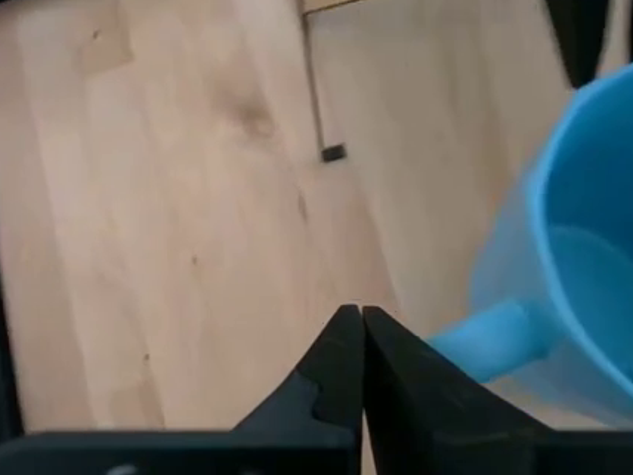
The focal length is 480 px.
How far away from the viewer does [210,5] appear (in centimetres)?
42.5

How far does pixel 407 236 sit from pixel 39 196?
318 millimetres

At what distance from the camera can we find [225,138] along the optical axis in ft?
1.261

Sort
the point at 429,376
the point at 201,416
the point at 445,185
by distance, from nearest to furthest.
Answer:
the point at 429,376
the point at 445,185
the point at 201,416

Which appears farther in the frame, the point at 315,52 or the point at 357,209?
the point at 357,209

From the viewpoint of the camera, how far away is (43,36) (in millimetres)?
429

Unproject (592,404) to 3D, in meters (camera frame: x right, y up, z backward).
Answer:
(0.063, -0.038, -0.108)

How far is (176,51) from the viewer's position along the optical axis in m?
0.413

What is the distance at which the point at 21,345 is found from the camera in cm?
34.8

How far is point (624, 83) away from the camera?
0.108 metres

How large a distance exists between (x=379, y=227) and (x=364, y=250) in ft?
0.485

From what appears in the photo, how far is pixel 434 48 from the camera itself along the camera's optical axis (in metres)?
0.224

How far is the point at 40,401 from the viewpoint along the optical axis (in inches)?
13.17

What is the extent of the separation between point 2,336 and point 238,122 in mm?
237

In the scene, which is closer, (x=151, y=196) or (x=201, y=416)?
(x=201, y=416)

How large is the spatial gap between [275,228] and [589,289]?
231 mm

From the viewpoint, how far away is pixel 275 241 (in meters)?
0.356

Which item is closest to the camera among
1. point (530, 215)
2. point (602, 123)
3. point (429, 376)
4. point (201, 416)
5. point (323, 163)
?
point (429, 376)

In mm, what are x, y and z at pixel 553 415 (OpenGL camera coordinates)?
(87, -65, -173)

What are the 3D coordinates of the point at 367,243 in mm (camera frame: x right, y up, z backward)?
(37, -4, -350)

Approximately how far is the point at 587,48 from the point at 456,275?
9.2cm

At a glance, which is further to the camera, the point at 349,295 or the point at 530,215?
the point at 349,295

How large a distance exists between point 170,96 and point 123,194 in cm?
9.1
